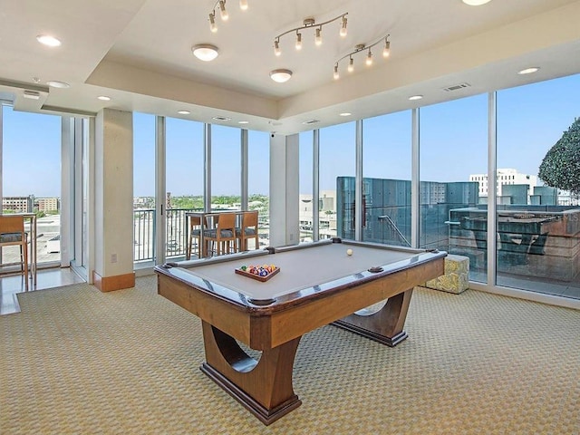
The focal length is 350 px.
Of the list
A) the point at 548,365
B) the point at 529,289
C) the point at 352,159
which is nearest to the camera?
the point at 548,365

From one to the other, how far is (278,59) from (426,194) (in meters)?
2.99

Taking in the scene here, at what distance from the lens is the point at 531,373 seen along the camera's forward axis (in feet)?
8.23

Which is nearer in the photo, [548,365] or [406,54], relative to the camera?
[548,365]

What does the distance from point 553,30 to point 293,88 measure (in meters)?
2.85

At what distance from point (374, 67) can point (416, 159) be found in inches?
72.4

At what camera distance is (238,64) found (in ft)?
12.7

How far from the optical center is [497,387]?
7.68ft

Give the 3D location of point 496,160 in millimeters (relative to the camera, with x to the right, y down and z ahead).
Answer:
(2682, -737, 4527)

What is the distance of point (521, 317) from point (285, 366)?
2895 millimetres

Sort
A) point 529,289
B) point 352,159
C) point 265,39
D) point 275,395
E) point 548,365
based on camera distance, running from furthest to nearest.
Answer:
point 352,159 → point 529,289 → point 265,39 → point 548,365 → point 275,395

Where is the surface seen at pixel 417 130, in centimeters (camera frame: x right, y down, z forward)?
(193, -131, 527)

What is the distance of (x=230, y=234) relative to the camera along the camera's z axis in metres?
5.73

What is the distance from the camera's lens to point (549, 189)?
4195 mm

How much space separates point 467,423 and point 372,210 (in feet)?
14.0

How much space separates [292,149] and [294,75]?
9.72 feet

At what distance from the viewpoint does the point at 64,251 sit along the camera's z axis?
6.11m

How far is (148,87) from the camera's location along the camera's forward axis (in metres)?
3.99

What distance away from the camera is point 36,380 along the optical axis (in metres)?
2.44

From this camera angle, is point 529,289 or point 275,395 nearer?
point 275,395

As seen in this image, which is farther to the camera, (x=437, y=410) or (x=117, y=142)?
(x=117, y=142)

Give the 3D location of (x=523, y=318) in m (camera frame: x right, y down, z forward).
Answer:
(2.40, 1.04, 3.59)

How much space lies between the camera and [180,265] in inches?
105
